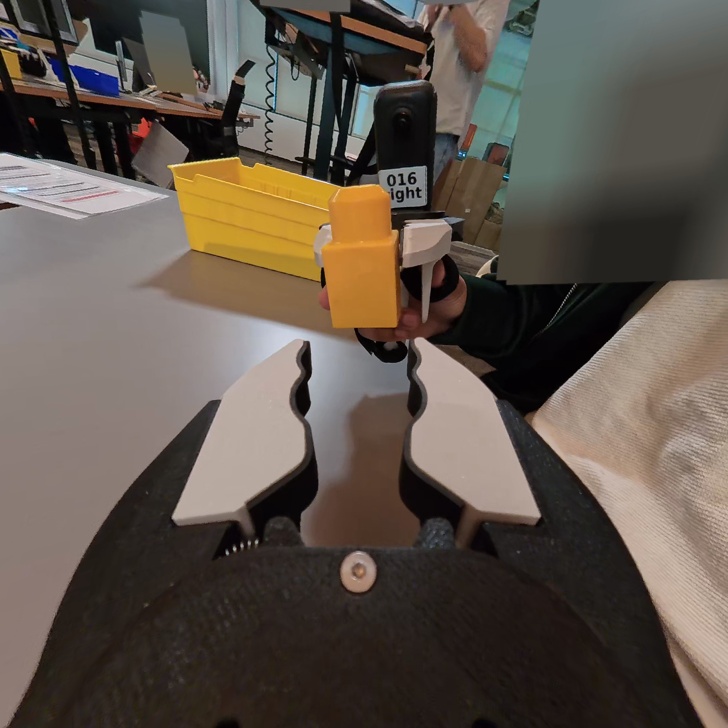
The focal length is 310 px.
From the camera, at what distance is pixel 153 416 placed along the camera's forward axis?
0.215 meters

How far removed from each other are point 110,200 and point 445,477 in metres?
0.697

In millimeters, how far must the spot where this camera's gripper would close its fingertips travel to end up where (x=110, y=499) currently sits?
164

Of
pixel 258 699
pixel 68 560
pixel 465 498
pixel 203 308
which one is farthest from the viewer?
pixel 203 308

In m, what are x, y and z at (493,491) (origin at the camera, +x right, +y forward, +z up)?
(0.028, 0.067, -0.028)

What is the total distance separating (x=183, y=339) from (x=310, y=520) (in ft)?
0.682

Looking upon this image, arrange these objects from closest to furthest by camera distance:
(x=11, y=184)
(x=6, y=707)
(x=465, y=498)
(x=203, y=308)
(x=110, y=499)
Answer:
(x=465, y=498), (x=6, y=707), (x=110, y=499), (x=203, y=308), (x=11, y=184)

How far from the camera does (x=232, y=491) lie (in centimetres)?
6.7

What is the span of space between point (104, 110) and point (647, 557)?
313.3cm

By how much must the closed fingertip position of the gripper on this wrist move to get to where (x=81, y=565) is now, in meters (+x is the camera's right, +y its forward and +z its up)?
(-0.050, -0.089, -0.046)

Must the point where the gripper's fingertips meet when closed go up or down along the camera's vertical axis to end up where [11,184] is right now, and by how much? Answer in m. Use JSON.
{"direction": "up", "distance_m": 0.264}

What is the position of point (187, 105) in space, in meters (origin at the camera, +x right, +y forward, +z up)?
(-1.750, 3.034, 2.567)

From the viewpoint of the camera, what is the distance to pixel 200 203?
1.285 ft

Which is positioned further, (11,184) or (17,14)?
(17,14)

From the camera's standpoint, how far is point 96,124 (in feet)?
7.554

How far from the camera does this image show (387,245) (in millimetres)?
125

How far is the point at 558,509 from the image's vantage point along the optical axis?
0.063 m

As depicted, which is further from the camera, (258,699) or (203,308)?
(203,308)

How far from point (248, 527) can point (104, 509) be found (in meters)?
0.160

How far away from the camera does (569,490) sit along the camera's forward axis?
6.7 centimetres

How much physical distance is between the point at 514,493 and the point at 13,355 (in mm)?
337

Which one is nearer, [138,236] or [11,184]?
[138,236]

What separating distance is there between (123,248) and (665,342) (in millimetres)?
567

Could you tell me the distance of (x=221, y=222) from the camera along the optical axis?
40.7cm

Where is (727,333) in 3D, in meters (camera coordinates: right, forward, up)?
(0.218, 0.183, 0.018)

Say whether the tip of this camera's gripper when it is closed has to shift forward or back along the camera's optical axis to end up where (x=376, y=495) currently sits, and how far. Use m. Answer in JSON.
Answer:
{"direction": "forward", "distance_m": 0.064}

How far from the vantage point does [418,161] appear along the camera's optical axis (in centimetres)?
23.7
